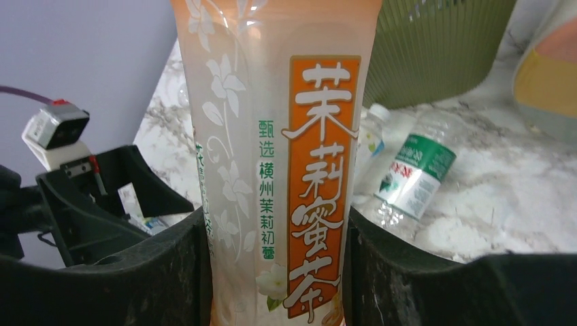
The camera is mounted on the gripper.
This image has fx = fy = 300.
Q1. What's the depth to the surface at (394,265)? Write numbers in words.
A1. six centimetres

Q2. Guess how far the surface at (456,209) is from the lens. Write numbers in words.
A2. thirty-seven centimetres

Q3. What's the depth to the surface at (238,284)? Write numbers in words.
A3. nine centimetres

Q4. depth of the surface at (98,134)
Write numbers in words.
A4. seventy centimetres

Q5. What's the depth to the surface at (212,278)? Write numbers in words.
A5. eleven centimetres

Q6. Could you figure out which of the surface at (459,253) and the surface at (3,145) is farther away?
A6. the surface at (3,145)

Q7. How far apart, point to point, are the surface at (456,209) and the surface at (212,278)? Write numbers in words.
A7. thirty-five centimetres

Q8. Any idea how far the surface at (459,253) is from the surface at (394,265)? Write numbers in words.
A8. thirty-six centimetres

